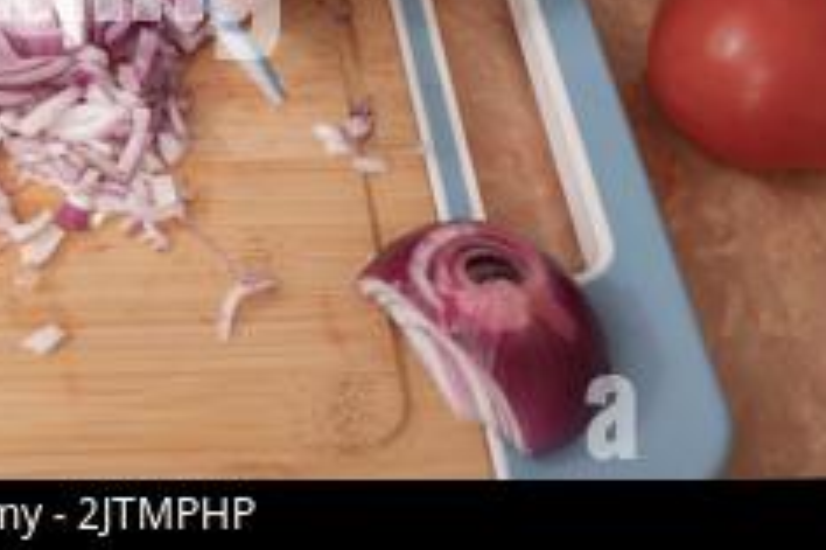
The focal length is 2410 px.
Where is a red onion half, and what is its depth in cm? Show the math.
Pixel: (495, 327)
Endpoints: (404, 236), (586, 422)
Apparent span = sqrt((586 - 404)^2 + (422 - 236)^2) = 260 px
Actual span: about 7.6 cm
Distance = focal length * actual span / apparent span = 2410 * 7.6 / 260 = 70.4 cm
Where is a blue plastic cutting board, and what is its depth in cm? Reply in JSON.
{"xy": [575, 113], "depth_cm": 76.8}
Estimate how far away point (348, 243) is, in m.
0.74
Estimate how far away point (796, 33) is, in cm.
73.6
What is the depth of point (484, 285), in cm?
70.4
